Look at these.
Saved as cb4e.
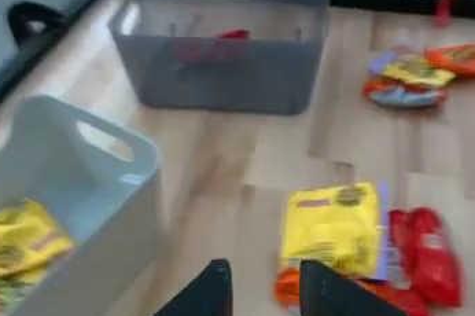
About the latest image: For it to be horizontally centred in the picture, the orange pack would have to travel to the left.
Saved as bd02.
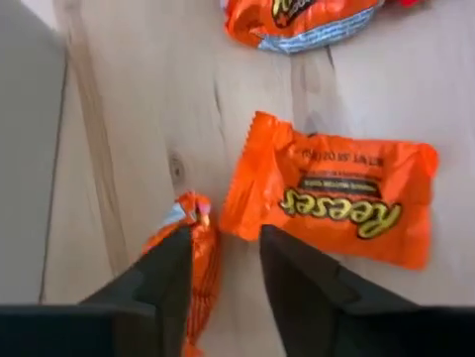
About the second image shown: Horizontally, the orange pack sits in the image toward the right.
